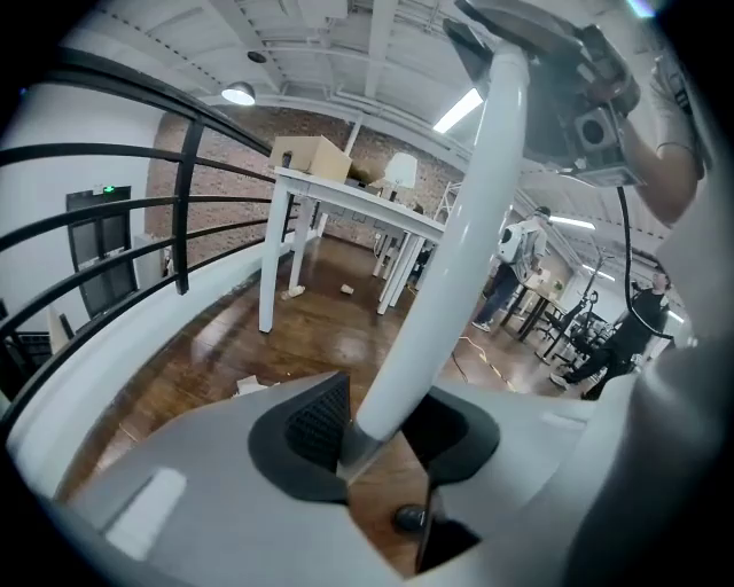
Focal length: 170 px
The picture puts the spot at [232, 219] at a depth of 3.24 m.
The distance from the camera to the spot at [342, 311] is 1.31 m.
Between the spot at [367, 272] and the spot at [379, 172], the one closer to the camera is the spot at [379, 172].
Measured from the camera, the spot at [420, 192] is 3.35 m away.
